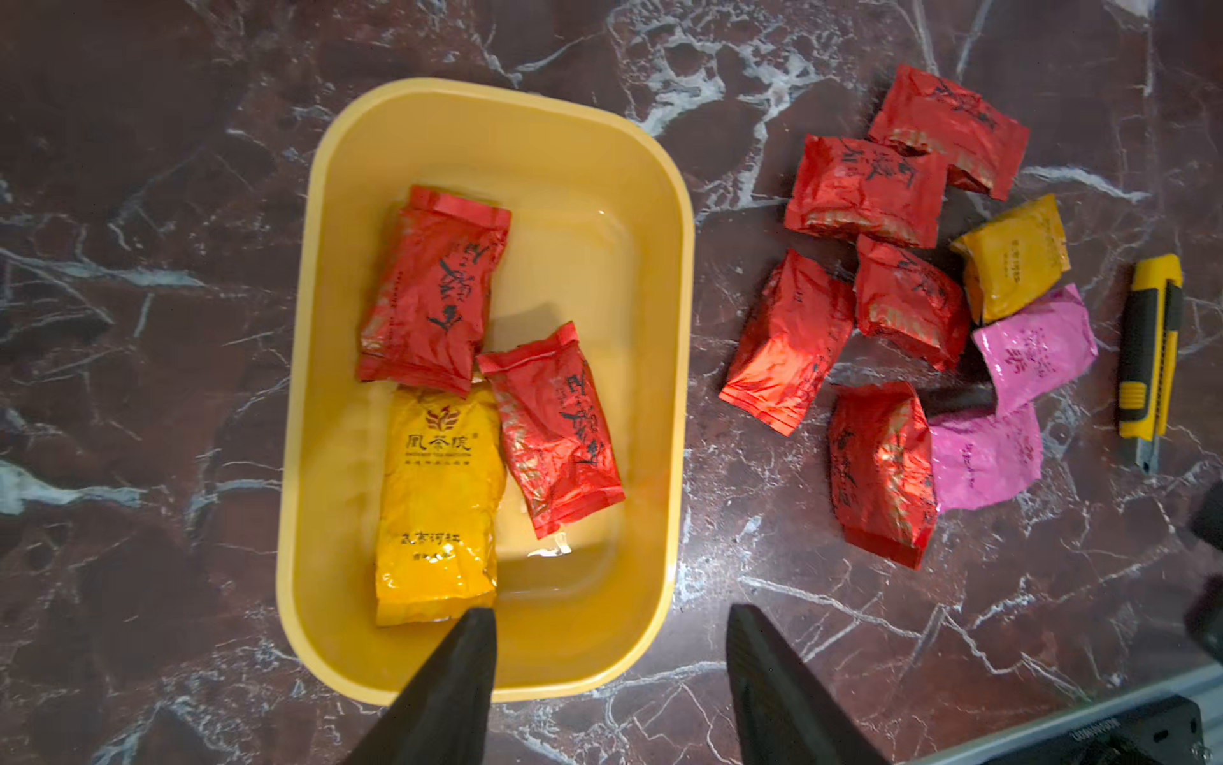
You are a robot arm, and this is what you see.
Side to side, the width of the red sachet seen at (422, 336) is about 51 millimeters.
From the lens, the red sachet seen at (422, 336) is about 210 millimeters away.
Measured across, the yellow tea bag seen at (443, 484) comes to 52 millimeters.
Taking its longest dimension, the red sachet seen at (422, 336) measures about 97 millimeters.
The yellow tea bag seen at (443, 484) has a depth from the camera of 203 millimeters.
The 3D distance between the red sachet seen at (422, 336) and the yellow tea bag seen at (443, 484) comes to 68 millimeters.
